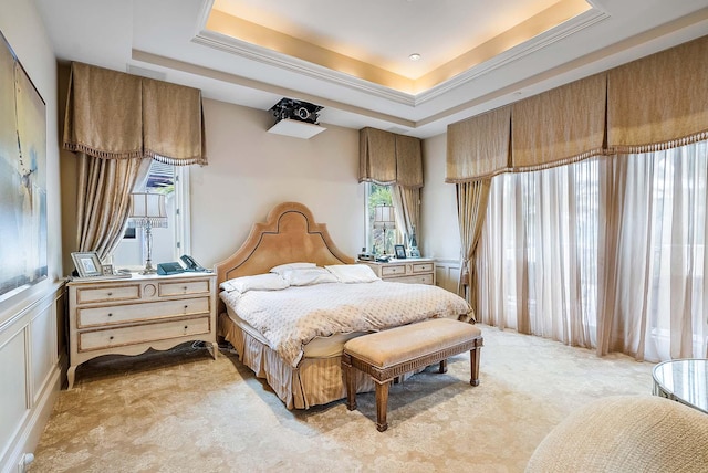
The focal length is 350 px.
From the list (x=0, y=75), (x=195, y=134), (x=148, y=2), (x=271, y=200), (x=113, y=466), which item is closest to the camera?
(x=0, y=75)

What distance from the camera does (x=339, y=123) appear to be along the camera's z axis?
15.6 ft

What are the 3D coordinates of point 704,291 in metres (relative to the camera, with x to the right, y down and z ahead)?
(3.00, 0.47, 2.97)

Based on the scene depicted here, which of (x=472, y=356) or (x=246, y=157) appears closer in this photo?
(x=472, y=356)

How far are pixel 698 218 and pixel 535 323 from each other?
1.84m

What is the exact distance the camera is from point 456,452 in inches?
77.2

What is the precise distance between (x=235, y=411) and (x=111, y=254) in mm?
2064

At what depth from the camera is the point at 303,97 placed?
3840mm

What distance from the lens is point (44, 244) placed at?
2295 mm

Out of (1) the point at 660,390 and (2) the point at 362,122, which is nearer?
(1) the point at 660,390

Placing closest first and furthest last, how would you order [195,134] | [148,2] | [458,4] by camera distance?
[148,2] → [458,4] → [195,134]

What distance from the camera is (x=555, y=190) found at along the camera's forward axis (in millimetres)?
3941

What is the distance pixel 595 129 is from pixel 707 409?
274cm

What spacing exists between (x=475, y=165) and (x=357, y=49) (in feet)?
6.92

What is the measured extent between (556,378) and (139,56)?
452cm

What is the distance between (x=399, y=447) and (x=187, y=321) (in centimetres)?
226

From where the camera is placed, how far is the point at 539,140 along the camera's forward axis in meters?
3.86

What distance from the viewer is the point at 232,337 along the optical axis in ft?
11.5

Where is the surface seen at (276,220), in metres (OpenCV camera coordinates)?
(-0.95, -0.19, 4.21)

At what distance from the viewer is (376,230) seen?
531 cm

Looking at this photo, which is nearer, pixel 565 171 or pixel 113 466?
pixel 113 466

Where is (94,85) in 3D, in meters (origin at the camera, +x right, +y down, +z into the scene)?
(-2.34, -1.36, 3.12)

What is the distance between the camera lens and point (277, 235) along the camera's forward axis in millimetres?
4207
